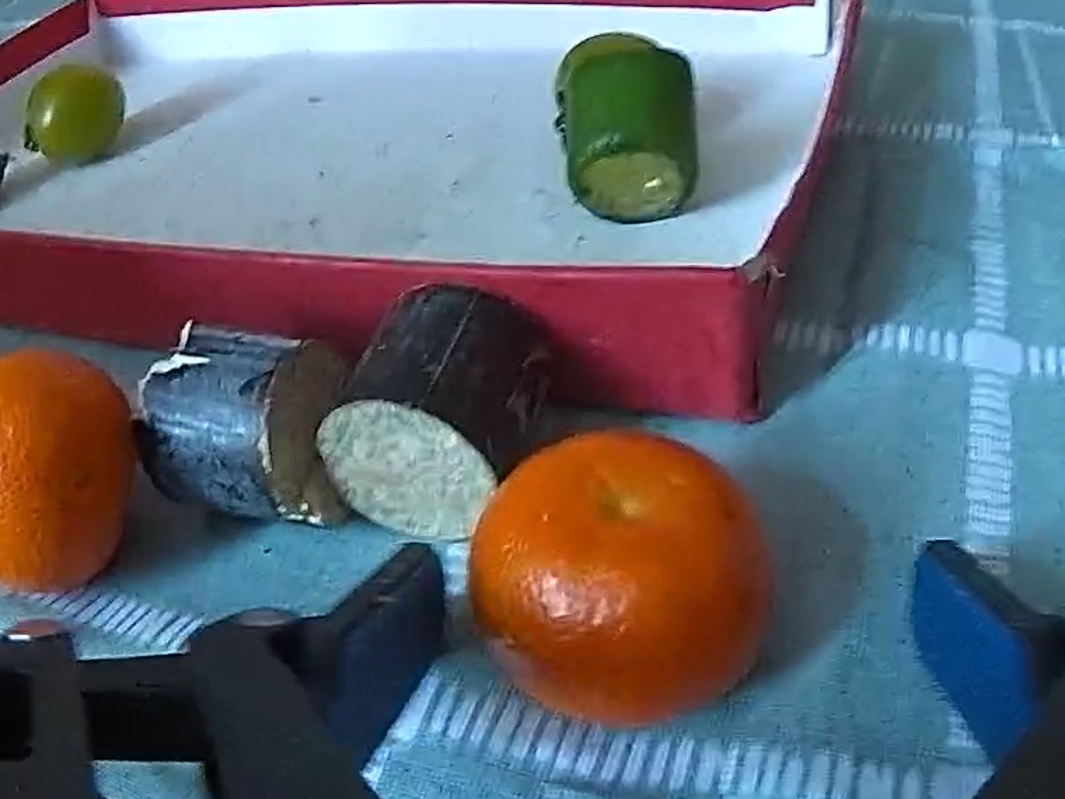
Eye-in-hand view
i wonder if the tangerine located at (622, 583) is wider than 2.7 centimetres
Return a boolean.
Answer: true
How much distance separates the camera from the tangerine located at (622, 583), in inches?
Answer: Looks like 5.2 inches.
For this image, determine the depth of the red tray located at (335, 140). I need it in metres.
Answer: Close to 0.307 metres.
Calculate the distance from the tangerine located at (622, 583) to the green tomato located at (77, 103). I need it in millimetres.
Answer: 267 millimetres
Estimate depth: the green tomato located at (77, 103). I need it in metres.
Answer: Approximately 0.293 metres.
